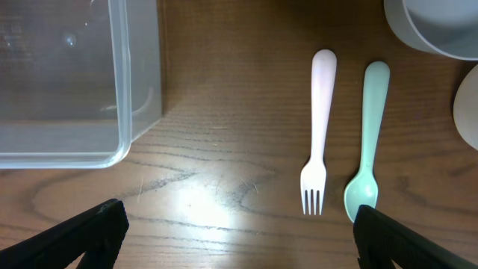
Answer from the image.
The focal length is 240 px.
Please estimate how far the pale teal spoon lies ahead of the gripper tips along its pointing axis. [mm] Roughly is fine.
126
Where is the pink utensil handle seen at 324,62 left-right relative to the gripper fingers, and how far? [mm] Roughly is fine. Positive means right.
79
how much further forward from the jaw tips to the container seen at 80,74
[mm] Roughly is fine.
166
Estimate the sideways and vertical offset of the container seen at 80,74 from the gripper's line of sight. [mm] Roughly is fine. Positive means right and up.
[-155, 26]
How far should I advance the hand so its fingertips are level with the pink utensil handle? [mm] Roughly is fine.
155
How far must the arm move sideways so the gripper is aligned with the pale teal spoon? [mm] Roughly is fine. Use signs: + is right.
125
